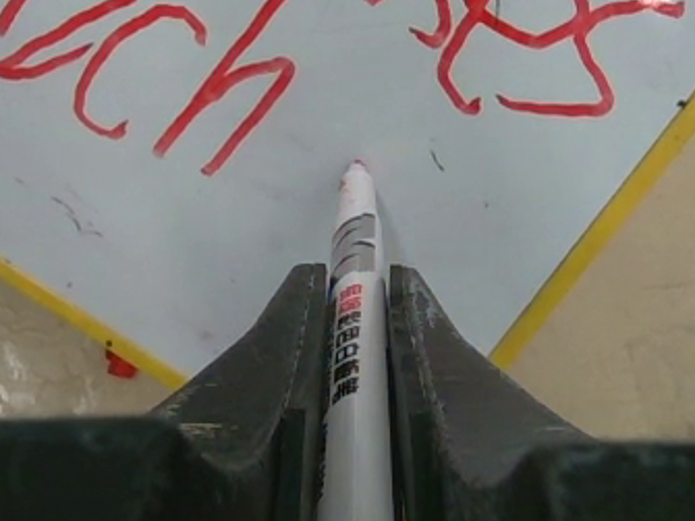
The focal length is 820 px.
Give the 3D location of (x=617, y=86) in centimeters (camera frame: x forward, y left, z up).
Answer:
(18.0, -6.1, 3.9)

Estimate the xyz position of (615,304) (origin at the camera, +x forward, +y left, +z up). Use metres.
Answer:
(0.401, -0.132, -0.021)

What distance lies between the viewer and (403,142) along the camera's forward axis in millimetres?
193

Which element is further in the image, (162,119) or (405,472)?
(162,119)

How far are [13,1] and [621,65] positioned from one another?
0.474ft

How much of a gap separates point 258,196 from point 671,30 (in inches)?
4.11

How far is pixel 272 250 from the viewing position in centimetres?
20.7

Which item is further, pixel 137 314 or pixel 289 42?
pixel 137 314

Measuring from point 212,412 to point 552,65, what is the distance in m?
0.129

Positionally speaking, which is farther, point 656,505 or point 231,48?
point 231,48

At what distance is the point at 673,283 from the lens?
409 millimetres

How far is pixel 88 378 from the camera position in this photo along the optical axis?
34.9cm

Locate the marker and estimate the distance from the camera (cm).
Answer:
(347, 370), 11.0 cm

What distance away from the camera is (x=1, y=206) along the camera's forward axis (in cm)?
21.3

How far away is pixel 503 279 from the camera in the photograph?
19.7 centimetres

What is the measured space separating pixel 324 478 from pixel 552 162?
0.385 feet

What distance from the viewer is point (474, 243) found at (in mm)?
196

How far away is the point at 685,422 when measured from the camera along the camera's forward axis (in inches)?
15.76
